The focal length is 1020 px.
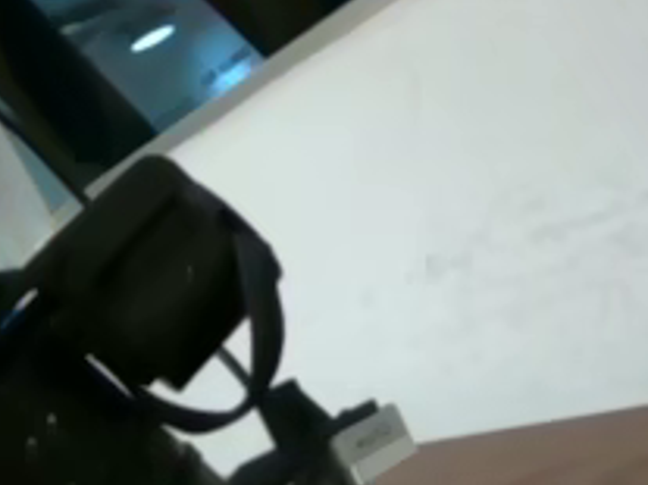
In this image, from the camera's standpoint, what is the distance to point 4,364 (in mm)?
328

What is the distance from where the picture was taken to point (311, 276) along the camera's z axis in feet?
3.346

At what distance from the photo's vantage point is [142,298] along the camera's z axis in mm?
343

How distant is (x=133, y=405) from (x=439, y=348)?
604 millimetres

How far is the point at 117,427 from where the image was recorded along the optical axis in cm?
33.9

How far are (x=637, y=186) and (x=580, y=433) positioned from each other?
0.191m

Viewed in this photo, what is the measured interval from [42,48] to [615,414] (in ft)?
2.927

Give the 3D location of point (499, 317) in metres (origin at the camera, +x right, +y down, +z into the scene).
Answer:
(0.150, 0.065, 0.866)

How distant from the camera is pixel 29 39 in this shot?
4.394 ft

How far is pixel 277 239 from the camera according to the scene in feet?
3.420

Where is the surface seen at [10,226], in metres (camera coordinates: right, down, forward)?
(-0.416, -0.018, 1.369)

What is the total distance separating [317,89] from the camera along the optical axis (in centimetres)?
92.0

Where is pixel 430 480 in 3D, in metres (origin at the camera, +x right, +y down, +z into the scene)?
(0.090, 0.200, 0.838)

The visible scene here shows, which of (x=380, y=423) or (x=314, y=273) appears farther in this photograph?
(x=314, y=273)

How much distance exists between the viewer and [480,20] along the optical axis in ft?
2.542

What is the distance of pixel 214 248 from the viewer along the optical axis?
0.354 metres

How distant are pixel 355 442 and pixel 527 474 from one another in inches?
15.18

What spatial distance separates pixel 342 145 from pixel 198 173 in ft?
0.753

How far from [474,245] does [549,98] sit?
15.3 centimetres
